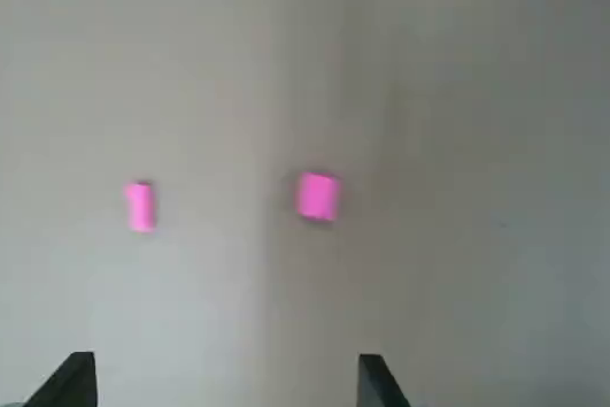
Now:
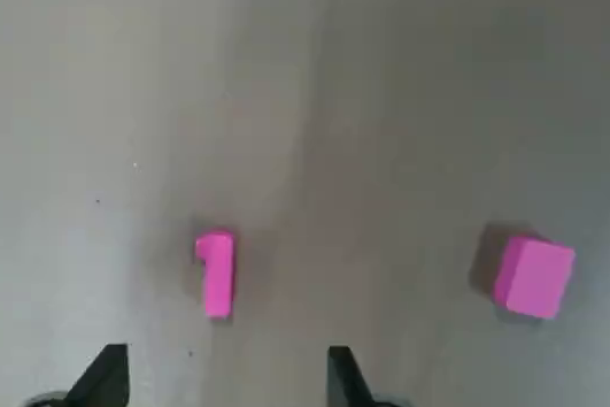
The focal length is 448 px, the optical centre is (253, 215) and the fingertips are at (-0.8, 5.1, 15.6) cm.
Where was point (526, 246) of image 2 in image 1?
[305, 176]
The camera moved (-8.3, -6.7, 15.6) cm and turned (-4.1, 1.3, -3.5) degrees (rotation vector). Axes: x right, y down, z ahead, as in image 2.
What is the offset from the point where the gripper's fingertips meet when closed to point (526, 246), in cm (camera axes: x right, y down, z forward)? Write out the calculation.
Same point in image 1: (305, 176)
Lens distortion: small
With the camera's turn undone = (305, 176) rotated by (4.1, -1.3, 3.5) degrees = (298, 147)
Shift in x = 298 − 526 = -228 px
Pixels from centre = 298 − 253 = 45 px
Depth = (focal length × move right − pixels from centre × move ahead) ÷ shift = (448 × (-8.3) − 45 × 15.6) ÷ (-228) = (-3718.4 − 702) ÷ (-228) = -4420.4 ÷ (-228) = 19.4 cm
Right of the camera ≈ 12.0 cm
Down from the camera ≈ 1.4 cm
Offset = (right, down, depth) − fingertips = (12.0, 1.4, 19.4) − (-0.8, 5.1, 15.6) = (12.8, -3.7, 3.8) cm
Between the fingers? no
